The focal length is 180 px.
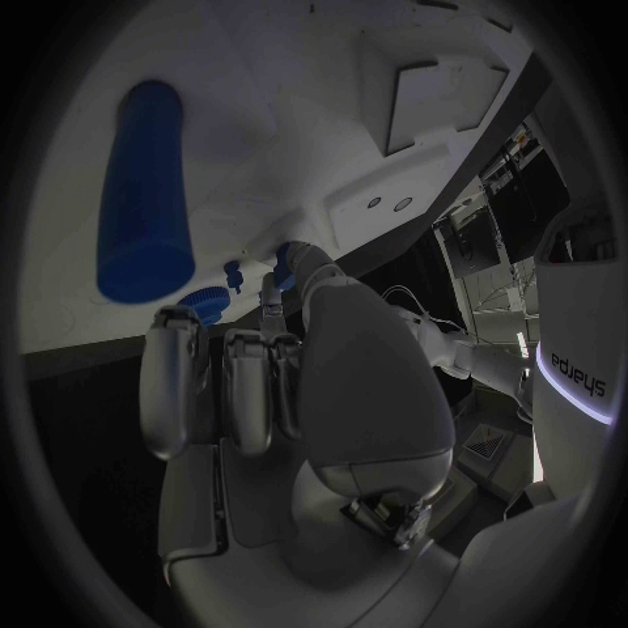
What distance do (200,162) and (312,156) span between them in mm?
57

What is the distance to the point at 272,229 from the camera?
0.399ft

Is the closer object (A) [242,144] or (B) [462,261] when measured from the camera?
(A) [242,144]

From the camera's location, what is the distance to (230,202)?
81mm

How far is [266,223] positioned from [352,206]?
69 millimetres

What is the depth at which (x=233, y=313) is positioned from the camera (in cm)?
27.7

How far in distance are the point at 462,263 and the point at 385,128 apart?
5.803ft

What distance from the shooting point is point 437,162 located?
0.330 feet

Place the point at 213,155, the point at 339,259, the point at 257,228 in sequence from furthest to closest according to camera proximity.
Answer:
the point at 339,259 > the point at 257,228 > the point at 213,155

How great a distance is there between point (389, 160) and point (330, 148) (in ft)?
0.18

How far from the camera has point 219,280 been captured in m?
0.15

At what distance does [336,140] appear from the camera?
73mm

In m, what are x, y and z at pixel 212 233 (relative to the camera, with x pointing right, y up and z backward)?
(-0.060, 0.040, -0.094)

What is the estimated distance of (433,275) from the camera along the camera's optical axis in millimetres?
1152

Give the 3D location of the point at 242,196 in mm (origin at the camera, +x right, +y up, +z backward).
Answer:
(-36, 51, -82)

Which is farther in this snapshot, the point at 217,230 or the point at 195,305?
the point at 195,305

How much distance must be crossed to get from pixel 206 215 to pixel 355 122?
0.09m

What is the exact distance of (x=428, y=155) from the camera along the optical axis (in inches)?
3.85

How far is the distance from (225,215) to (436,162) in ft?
0.53

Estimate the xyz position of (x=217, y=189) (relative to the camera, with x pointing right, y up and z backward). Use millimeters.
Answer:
(-44, 48, -69)

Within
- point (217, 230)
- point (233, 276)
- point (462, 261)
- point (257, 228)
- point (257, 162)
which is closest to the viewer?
point (257, 162)

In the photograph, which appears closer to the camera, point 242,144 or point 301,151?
point 242,144

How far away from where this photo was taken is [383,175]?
4.27 inches
